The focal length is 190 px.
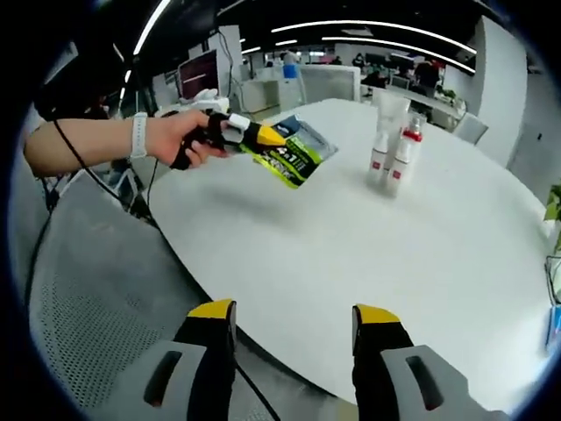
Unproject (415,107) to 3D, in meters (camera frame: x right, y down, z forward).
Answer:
(2.292, -2.082, 2.395)

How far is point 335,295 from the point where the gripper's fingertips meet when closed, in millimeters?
103

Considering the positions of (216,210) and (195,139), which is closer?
(195,139)

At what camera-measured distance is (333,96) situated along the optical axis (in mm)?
1060

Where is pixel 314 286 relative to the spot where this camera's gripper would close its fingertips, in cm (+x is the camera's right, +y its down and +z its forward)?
(1.7, 2.9, 9.7)

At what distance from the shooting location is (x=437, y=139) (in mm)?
558

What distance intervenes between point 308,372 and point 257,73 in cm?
387.2

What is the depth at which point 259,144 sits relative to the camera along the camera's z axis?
0.265m

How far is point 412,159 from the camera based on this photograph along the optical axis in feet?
0.860

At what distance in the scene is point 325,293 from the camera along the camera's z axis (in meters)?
0.217

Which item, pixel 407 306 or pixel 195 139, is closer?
pixel 407 306

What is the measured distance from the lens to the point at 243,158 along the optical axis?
463 millimetres

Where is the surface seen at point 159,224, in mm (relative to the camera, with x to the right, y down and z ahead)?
(-284, 11, 326)

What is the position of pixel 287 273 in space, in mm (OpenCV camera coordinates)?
(-6, 71, 240)

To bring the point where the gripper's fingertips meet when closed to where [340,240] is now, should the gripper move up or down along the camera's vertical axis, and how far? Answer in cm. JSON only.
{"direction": "up", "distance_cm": 2.4}

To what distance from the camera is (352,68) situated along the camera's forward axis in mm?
818

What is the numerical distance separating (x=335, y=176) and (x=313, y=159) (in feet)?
0.359

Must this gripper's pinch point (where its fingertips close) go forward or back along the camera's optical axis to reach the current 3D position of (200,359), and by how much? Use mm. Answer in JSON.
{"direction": "back", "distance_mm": 80}

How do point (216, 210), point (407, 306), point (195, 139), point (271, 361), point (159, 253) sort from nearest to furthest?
point (271, 361) → point (407, 306) → point (195, 139) → point (159, 253) → point (216, 210)

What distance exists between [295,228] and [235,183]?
0.612 feet

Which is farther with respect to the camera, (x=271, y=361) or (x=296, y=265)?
(x=296, y=265)

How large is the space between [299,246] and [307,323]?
4.35 inches

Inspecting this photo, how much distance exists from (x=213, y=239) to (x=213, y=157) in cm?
31.6

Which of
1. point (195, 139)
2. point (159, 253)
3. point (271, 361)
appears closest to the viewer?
point (271, 361)

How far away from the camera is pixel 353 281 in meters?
0.223

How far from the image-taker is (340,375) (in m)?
0.145

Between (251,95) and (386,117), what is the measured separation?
3.677 meters
